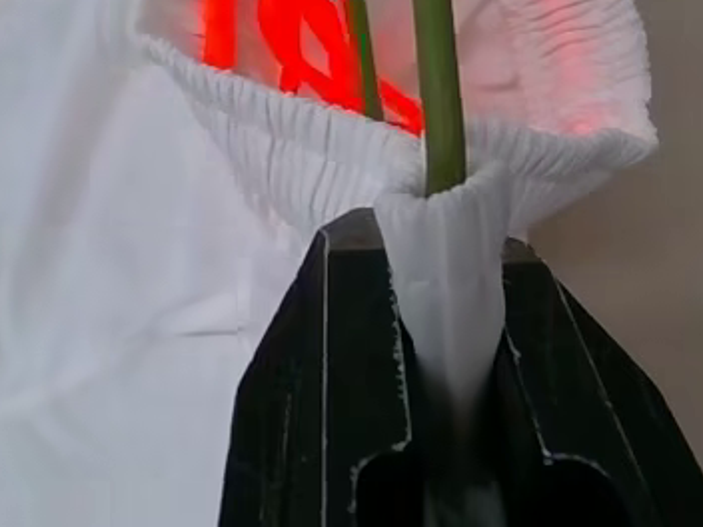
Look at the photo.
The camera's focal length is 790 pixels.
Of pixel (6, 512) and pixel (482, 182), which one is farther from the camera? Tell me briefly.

Pixel (6, 512), by depth.

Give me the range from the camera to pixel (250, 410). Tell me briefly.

It's 6.5 cm away.

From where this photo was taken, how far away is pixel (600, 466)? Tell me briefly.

6.1 cm from the camera.

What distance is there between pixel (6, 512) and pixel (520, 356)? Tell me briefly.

I'd say 25.9 cm.

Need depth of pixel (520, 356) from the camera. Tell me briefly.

Looks like 6.6 cm.

